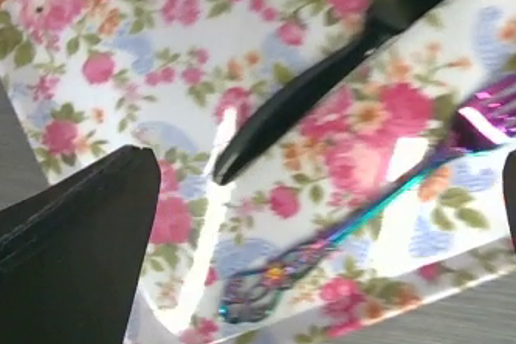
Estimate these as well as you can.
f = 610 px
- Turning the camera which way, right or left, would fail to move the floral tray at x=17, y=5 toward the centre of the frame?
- Right
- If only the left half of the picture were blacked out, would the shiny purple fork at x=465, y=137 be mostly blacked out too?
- No
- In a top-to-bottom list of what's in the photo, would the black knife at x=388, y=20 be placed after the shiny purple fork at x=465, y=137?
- No
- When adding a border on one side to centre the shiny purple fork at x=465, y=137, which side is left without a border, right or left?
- Left
